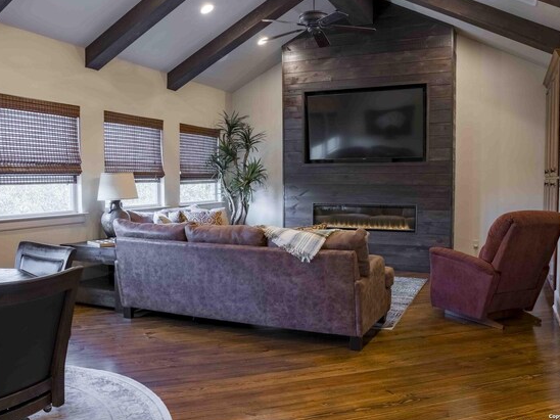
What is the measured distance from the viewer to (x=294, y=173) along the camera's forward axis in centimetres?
758

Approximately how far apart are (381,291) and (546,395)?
4.80 feet

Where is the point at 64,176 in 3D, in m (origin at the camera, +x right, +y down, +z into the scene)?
(-2.39, -0.37, 5.53)

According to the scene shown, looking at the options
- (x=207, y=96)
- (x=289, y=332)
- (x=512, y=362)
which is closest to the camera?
(x=512, y=362)

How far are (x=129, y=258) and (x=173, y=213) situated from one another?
157cm

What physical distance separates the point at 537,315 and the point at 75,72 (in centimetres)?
533

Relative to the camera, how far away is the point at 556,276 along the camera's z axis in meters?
5.26

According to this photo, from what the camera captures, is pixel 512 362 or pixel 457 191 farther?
pixel 457 191

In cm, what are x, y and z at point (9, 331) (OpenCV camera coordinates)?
(-98, 44, 181)

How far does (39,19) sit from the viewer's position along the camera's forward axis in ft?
16.1

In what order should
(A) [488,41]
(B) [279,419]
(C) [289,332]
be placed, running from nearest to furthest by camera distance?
1. (B) [279,419]
2. (C) [289,332]
3. (A) [488,41]

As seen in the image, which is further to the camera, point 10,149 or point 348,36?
point 348,36

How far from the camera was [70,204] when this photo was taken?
18.5 feet

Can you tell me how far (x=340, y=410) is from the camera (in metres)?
2.81

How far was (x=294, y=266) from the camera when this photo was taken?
12.5ft

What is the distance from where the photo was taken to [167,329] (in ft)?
14.1

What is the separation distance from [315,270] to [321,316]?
1.19 feet

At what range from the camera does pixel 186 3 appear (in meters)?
5.80

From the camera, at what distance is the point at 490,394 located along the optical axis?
2989 millimetres

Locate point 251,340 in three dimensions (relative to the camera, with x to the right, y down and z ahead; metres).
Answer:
(-0.22, 1.04, 4.00)

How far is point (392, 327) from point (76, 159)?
382cm

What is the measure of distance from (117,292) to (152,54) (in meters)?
3.30

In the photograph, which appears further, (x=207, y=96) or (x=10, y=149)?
(x=207, y=96)
